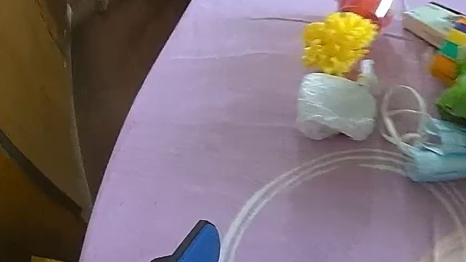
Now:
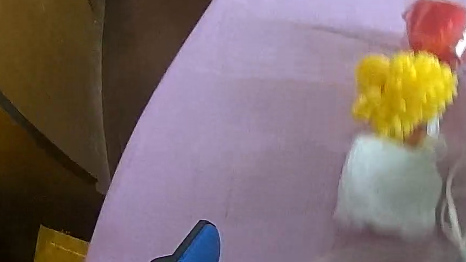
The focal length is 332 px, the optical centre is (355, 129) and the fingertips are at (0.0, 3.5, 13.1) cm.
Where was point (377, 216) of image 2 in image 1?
[326, 119]
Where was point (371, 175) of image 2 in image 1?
[318, 93]
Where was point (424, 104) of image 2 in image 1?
[353, 45]
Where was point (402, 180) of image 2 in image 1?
[344, 97]
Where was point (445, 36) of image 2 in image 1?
[367, 3]
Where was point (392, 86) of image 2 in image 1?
[328, 37]
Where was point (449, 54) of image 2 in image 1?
[371, 16]
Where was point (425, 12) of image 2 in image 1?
out of view
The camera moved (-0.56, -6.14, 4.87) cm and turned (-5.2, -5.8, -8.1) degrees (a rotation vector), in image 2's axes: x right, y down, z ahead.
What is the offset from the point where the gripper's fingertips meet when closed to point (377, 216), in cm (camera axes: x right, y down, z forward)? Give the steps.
In image 1: (326, 119)
Lens distortion: small
With the camera's turn undone = (326, 119) rotated by (5.2, 5.8, 8.1) degrees = (363, 87)
Disparity in y = 87 - 216 = -129 px
Pixels from centre = 87 - 129 = -42 px
Depth = (focal length * move down - pixels from centre * move ahead) / disparity = (332 * (-6.14) - (-42) * 4.87) / (-129) = (-2038.48 - (-204.54)) / (-129) = -1833.94 / (-129) = 14.2 cm
Right of the camera = (x - centre x) * depth / focal length = (377 - 355) * 14.2 / 332 = 0.9 cm
Down from the camera = (y - centre y) * depth / focal length = (216 - 129) * 14.2 / 332 = 3.7 cm
From the fingertips = (right, down, depth) - fingertips = (0.9, 3.7, 14.2) - (0.0, 3.5, 13.1) = (0.9, 0.2, 1.1) cm
Between the fingers? maybe
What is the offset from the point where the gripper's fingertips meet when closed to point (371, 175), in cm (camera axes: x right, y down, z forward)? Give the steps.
In image 1: (318, 93)
Lens distortion: small
With the camera's turn undone = (318, 93) rotated by (5.2, 5.8, 8.1) degrees = (359, 60)
Disparity in y = 60 - 175 = -115 px
Pixels from centre = 60 - 129 = -69 px
Depth = (focal length * move down - pixels from centre * move ahead) / disparity = (332 * (-6.14) - (-69) * 4.87) / (-115) = (-2038.48 - (-336.03)) / (-115) = -1702.45 / (-115) = 14.8 cm
Right of the camera = (x - centre x) * depth / focal length = (371 - 355) * 14.8 / 332 = 0.7 cm
Down from the camera = (y - centre y) * depth / focal length = (175 - 129) * 14.8 / 332 = 2.1 cm
From the fingertips = (right, down, depth) - fingertips = (0.7, 2.1, 14.8) - (0.0, 3.5, 13.1) = (0.7, -1.4, 1.7) cm
Between the fingers? no
